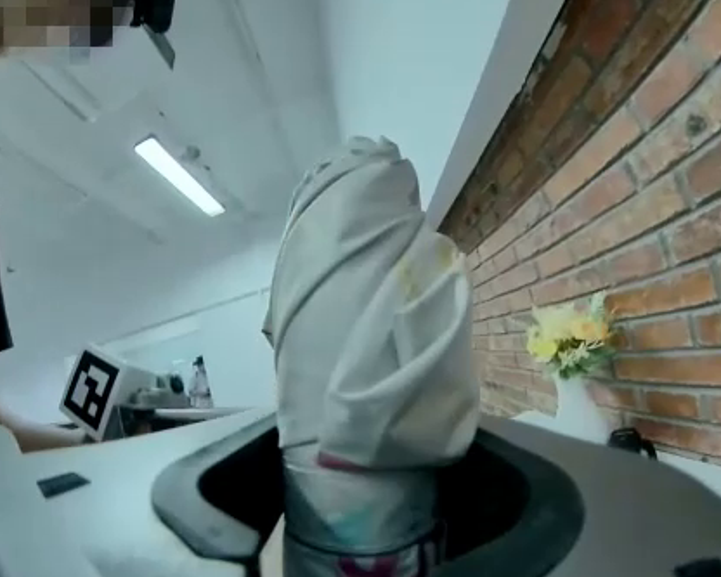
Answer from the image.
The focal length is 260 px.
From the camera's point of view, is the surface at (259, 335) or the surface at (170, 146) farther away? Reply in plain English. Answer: The surface at (259, 335) is the farther one.
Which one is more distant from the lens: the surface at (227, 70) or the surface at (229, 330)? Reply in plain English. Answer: the surface at (229, 330)
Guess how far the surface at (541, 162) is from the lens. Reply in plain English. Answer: Roughly 0.41 m.
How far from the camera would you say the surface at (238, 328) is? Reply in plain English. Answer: Its depth is about 2.86 m.
